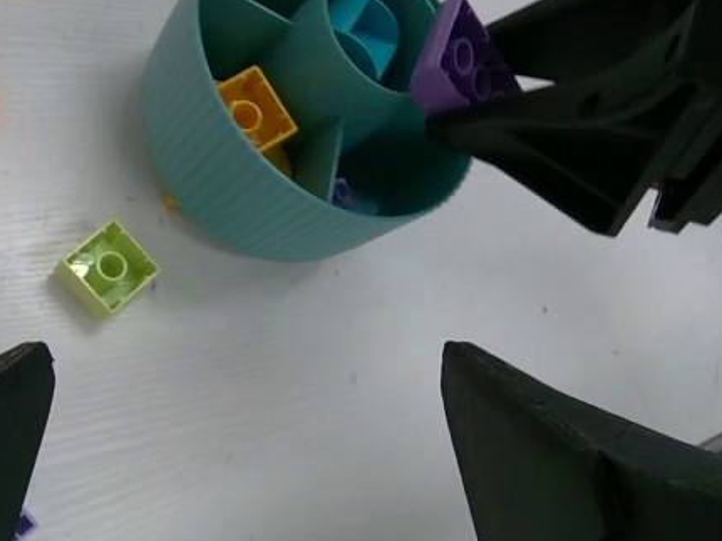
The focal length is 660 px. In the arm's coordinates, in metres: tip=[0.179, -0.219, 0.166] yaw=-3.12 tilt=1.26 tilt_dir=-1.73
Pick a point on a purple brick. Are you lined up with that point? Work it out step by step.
Purple brick: at (461, 71)
Spot straight below the gripper: (80, 429)
Gap right in the image ≈ 0.094 m
Gap up in the image ≈ 0.117 m
Image right, in the arm's axes = (cos(yaw), sin(yaw)) = (cos(-3.12), sin(-3.12)) = (-1.000, -0.022)
Image up, in the arm's axes = (-sin(yaw), cos(yaw)) = (0.022, -1.000)
Move = gap right × image right + gap up × image up = 0.094 × (-1.000, -0.022) + 0.117 × (0.022, -1.000) = (-0.091, -0.119) m
Target = tip + move = (0.179, -0.219) + (-0.091, -0.119) = (0.088, -0.338) m
Length of the move = √((-0.091)² + (-0.119)²) = 0.150 m
Lined up (within 0.02 m)? 0.150 ≥ 0.02, so no
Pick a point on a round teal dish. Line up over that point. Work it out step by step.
Round teal dish: at (253, 7)
Spot straight below the gripper: (80, 429)
Gap right in the image ≈ 0.035 m
Gap up in the image ≈ 0.163 m
Image right, in the arm's axes = (cos(yaw), sin(yaw)) = (cos(-3.12), sin(-3.12)) = (-1.000, -0.022)
Image up, in the arm's axes = (-sin(yaw), cos(yaw)) = (0.022, -1.000)
Move = gap right × image right + gap up × image up = 0.035 × (-1.000, -0.022) + 0.163 × (0.022, -1.000) = (-0.031, -0.164) m
Target = tip + move = (0.179, -0.219) + (-0.031, -0.164) = (0.148, -0.383) m
Length of the move = √((-0.031)² + (-0.164)²) = 0.167 m
Lined up before moving (within 0.02 m)? 0.167 ≥ 0.02, so no
